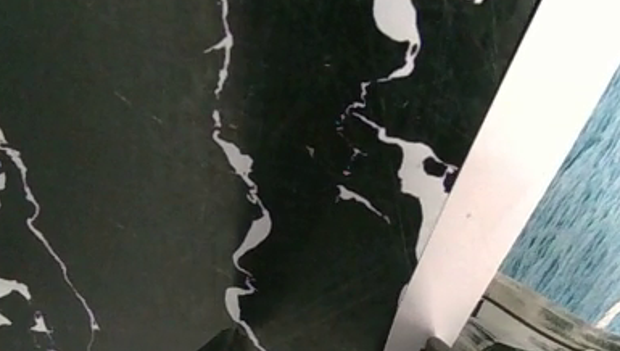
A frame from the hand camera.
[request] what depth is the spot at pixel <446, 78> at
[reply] around 0.109 m
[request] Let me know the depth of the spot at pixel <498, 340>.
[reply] around 0.140 m
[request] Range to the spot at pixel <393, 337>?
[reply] around 0.144 m
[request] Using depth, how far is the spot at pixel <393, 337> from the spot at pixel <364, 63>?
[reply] around 0.062 m
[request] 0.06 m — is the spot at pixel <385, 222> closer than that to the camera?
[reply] no
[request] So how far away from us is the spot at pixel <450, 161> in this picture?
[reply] around 0.117 m
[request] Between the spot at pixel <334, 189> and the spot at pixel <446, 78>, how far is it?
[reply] around 0.029 m
